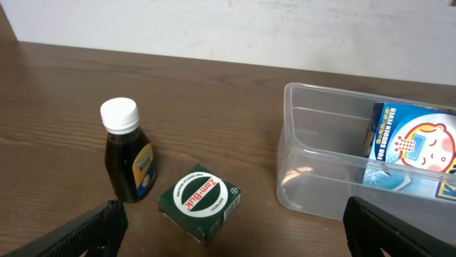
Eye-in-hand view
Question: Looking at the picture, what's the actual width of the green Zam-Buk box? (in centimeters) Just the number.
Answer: 6.2

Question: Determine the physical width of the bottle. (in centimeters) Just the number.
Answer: 4.4

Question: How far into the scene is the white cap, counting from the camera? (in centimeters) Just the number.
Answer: 20.0

